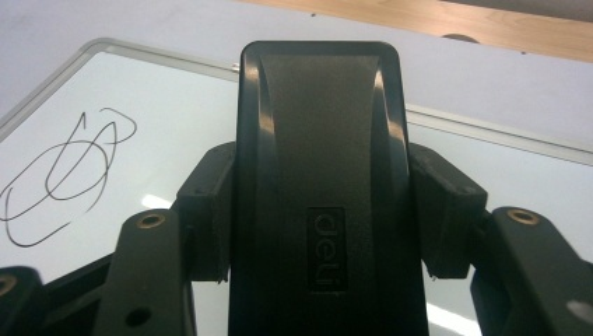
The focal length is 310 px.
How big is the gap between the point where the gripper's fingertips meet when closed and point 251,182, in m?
0.033

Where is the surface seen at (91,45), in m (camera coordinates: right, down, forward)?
(-0.194, -0.116, 0.286)

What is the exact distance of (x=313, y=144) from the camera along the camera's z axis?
0.089m

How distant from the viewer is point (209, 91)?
0.248 meters

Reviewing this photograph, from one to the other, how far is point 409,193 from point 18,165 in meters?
0.271

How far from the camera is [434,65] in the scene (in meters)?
0.271

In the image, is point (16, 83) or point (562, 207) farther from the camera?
point (16, 83)

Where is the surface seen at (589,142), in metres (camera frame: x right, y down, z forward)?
(0.217, -0.019, 0.224)

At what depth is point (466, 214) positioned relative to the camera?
7.1 centimetres

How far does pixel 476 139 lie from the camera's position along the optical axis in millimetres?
220

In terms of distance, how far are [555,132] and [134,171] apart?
312 millimetres

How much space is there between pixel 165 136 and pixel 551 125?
295 millimetres

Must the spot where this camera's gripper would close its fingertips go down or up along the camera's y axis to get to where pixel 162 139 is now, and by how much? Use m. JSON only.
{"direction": "up", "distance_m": 0.028}

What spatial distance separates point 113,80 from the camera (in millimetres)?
263

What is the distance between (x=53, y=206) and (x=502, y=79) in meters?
0.359

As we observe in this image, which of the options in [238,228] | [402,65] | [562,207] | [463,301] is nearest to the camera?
[238,228]

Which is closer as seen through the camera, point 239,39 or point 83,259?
point 83,259

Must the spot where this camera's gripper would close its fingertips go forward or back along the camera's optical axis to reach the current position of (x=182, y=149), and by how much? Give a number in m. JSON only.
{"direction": "forward", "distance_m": 0.108}

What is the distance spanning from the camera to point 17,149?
9.02 inches

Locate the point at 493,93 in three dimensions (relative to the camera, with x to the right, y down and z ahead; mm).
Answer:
(164, -62, 251)

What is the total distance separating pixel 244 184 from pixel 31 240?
187 millimetres

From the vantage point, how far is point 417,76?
0.264m

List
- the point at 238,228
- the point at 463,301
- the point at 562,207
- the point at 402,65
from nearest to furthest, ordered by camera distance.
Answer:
the point at 238,228 < the point at 463,301 < the point at 562,207 < the point at 402,65

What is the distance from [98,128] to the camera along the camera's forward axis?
0.236m

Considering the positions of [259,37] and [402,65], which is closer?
[402,65]

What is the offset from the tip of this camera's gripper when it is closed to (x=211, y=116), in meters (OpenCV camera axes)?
(-0.074, -0.046, 0.122)

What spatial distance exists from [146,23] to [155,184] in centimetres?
21.4
